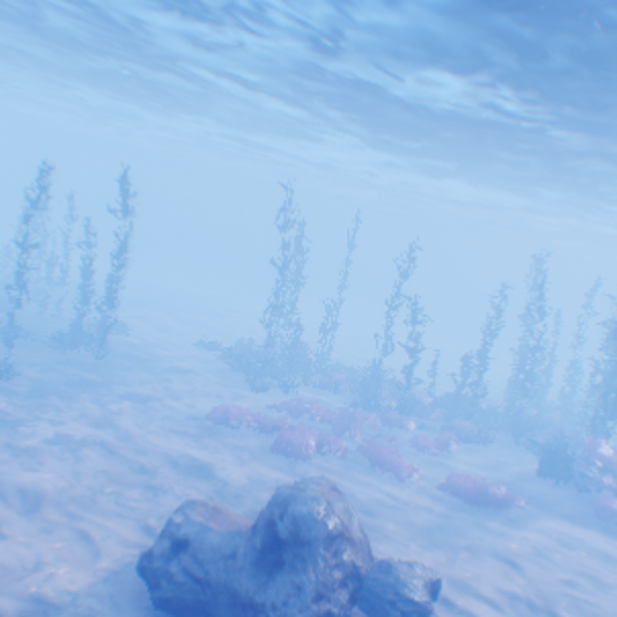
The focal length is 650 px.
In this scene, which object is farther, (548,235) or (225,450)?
(548,235)

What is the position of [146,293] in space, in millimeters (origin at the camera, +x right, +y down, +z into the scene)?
(-12455, -990, 51200)

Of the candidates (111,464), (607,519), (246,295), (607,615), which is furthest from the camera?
(246,295)

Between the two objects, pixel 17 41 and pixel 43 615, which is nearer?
pixel 43 615

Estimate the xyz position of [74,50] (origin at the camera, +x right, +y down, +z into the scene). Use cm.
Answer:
(-1072, -1178, 3144)

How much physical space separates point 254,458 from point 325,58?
13837 mm

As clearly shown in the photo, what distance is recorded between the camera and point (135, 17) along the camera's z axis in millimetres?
23678

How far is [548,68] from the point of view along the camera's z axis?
18.9m

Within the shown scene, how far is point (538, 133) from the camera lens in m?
26.8

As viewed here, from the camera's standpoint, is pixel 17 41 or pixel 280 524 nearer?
pixel 280 524

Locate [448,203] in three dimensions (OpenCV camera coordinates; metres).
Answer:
(13.00, -9.49, 60.58)

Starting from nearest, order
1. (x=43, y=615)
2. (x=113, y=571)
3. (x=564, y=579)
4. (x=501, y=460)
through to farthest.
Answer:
(x=43, y=615)
(x=113, y=571)
(x=564, y=579)
(x=501, y=460)

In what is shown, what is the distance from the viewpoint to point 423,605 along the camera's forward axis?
1084cm

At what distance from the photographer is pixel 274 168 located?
213 feet

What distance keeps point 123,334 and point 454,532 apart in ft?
68.8

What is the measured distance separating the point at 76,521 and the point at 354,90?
19966mm

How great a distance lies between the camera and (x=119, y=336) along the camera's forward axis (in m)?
32.5

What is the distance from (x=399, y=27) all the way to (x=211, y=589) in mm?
15294

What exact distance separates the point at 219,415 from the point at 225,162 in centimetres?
5197

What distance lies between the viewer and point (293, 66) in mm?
25264

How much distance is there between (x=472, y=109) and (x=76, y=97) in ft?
103

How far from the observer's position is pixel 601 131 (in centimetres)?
2424

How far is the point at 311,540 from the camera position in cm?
1020
